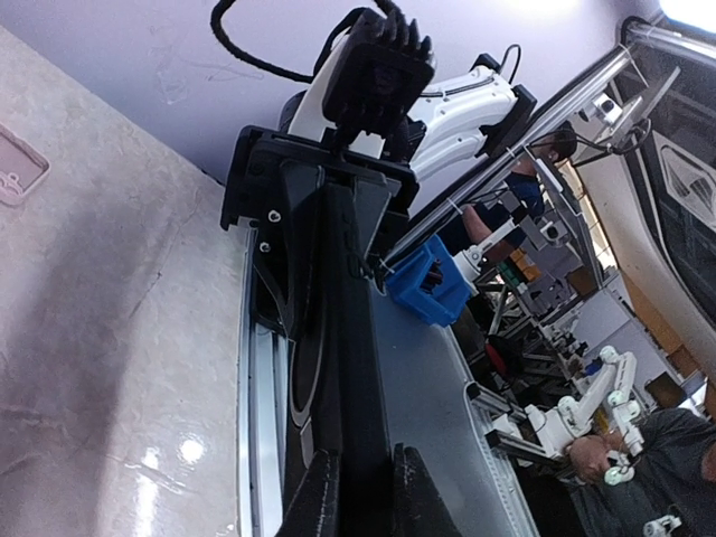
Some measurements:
What's the distance to the spot at pixel x=337, y=401 from the camera position? A rough figure will do.
10 cm.
Depth estimate for the spot at pixel x=582, y=218, please. A rough figure will do.
56 cm.
How distant is the spot at pixel x=622, y=389 from the spot at pixel x=184, y=33? A rough figure will do.
105 cm.
Tell me if the spot at pixel x=676, y=156 is nearer to the camera than 100 cm.
Nope.
